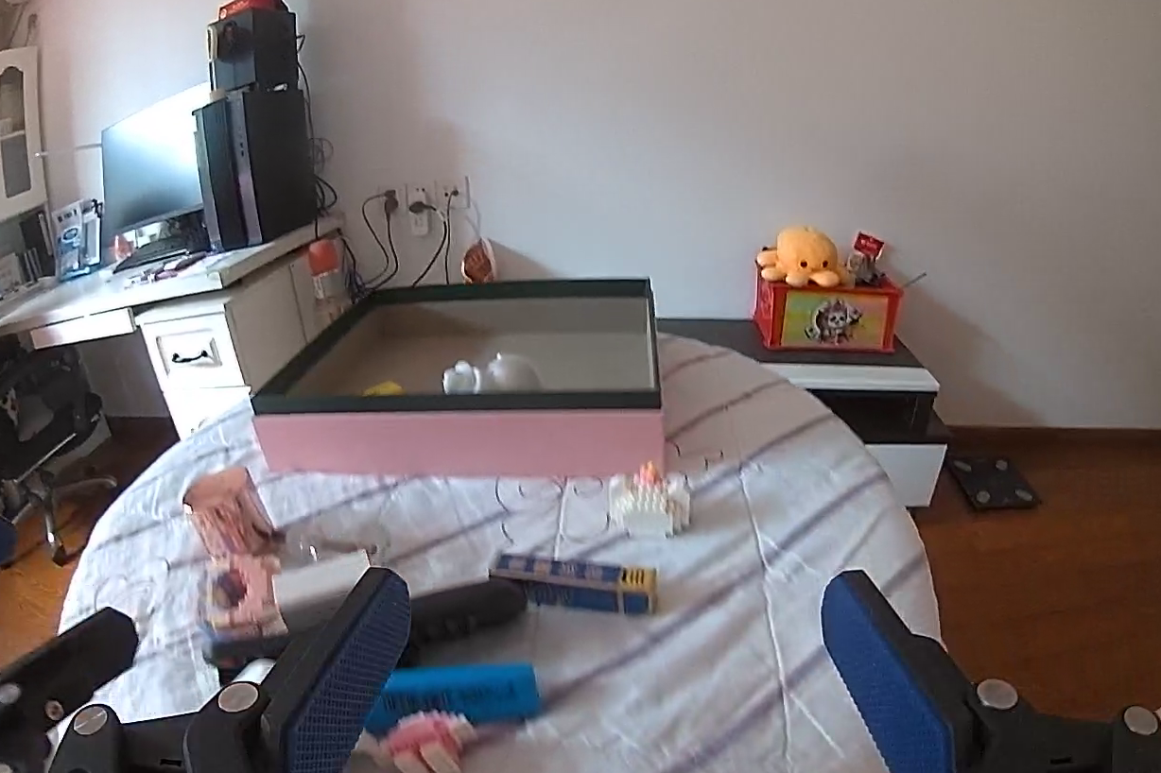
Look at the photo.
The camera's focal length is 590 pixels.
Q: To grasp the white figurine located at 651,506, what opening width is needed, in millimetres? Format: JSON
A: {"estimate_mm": 43}
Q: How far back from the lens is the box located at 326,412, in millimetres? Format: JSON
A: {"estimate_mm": 349}
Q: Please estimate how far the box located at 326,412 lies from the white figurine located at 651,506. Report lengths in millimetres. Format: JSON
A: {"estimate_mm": 218}
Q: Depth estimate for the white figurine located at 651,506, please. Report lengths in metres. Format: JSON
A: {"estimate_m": 0.304}
